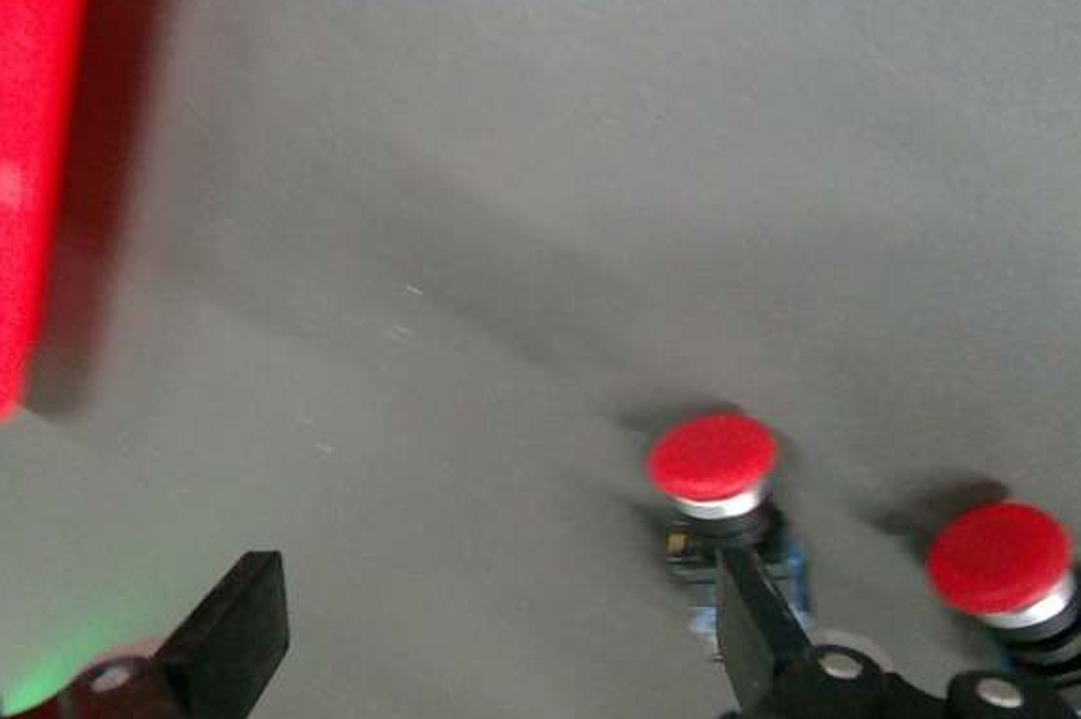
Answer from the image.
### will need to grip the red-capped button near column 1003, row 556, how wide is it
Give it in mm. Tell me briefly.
roughly 39 millimetres

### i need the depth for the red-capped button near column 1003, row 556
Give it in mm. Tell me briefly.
Depth: 209 millimetres.

